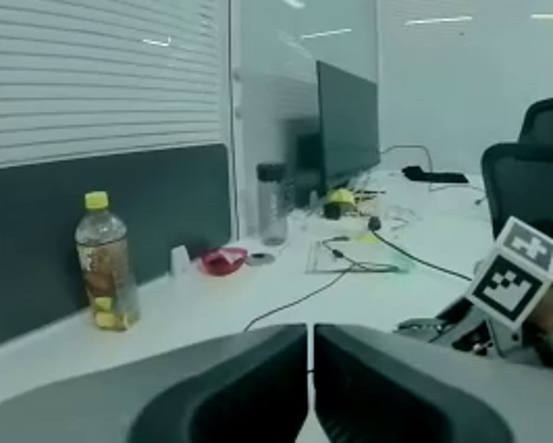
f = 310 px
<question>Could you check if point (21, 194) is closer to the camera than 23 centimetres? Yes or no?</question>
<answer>No</answer>
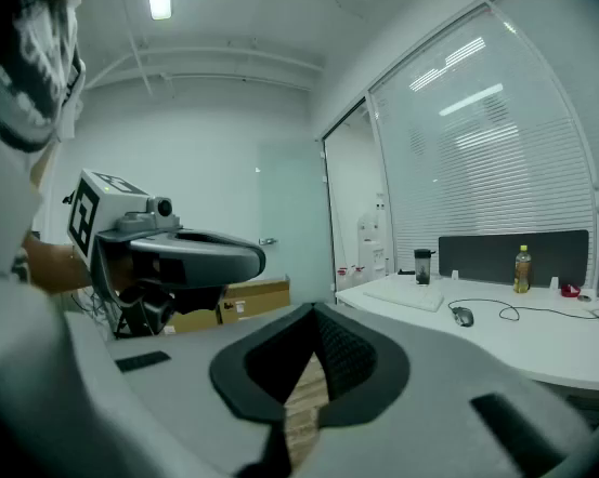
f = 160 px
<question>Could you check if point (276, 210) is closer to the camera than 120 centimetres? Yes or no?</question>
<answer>No</answer>
